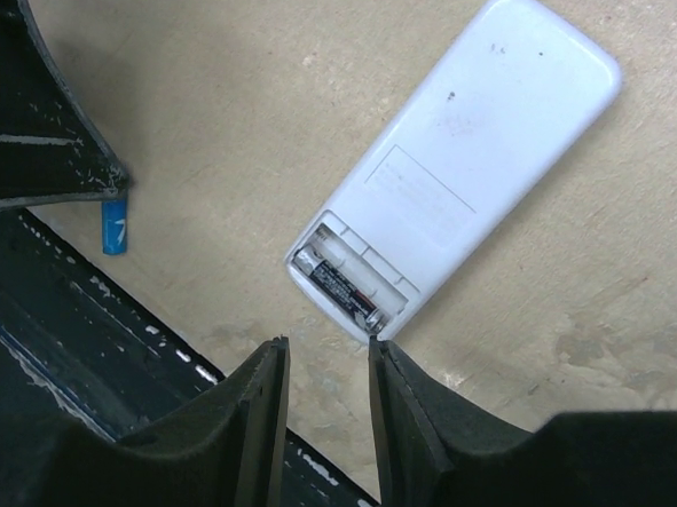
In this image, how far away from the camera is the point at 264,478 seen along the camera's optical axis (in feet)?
0.337

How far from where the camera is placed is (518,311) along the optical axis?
0.620 ft

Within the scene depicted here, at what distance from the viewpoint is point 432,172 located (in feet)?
0.578

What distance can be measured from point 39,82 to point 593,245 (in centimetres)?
20.6

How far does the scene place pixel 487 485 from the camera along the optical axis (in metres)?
0.047

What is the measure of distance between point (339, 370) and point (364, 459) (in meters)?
0.040

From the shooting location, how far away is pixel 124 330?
243 mm

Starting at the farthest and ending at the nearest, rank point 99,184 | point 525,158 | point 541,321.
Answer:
point 99,184
point 541,321
point 525,158

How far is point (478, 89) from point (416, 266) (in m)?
0.064

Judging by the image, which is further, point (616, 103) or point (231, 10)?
point (231, 10)

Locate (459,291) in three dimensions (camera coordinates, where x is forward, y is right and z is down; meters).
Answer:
(0.195, 0.047, 0.015)

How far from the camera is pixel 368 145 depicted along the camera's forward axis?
0.201 m

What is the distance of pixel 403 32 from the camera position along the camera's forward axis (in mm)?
192

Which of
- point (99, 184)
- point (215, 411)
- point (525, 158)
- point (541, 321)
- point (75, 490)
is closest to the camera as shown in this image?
point (75, 490)

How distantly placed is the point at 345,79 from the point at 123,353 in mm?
167

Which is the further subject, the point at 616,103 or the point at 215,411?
the point at 616,103

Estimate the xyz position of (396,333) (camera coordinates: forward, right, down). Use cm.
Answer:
(19.3, 2.2, 3.1)

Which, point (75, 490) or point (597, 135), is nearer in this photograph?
point (75, 490)

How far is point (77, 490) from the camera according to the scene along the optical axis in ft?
0.119

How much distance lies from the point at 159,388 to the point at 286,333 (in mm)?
73

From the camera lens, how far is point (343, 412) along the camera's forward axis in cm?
21.4

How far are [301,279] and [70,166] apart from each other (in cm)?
10.2

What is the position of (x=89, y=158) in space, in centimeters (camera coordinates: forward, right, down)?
(20.1, -10.1, -3.9)
